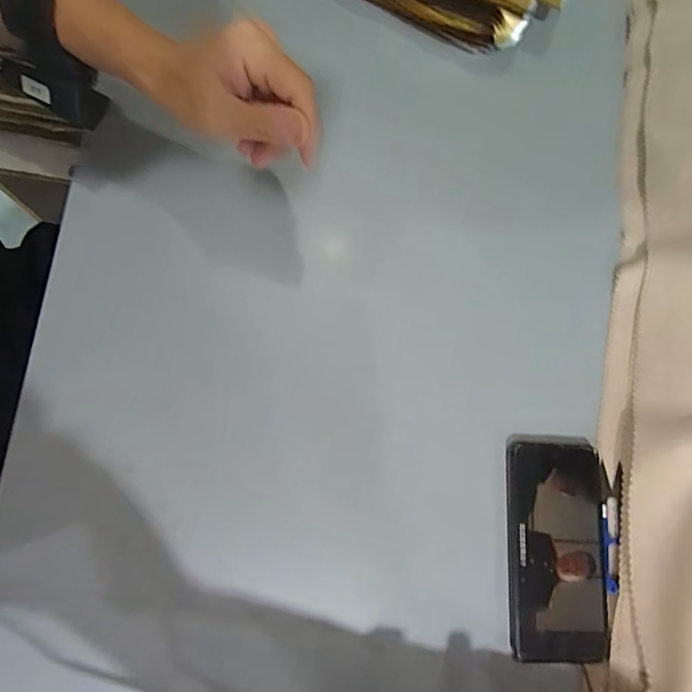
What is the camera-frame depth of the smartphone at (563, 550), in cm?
36.7
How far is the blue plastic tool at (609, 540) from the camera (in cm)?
37.8
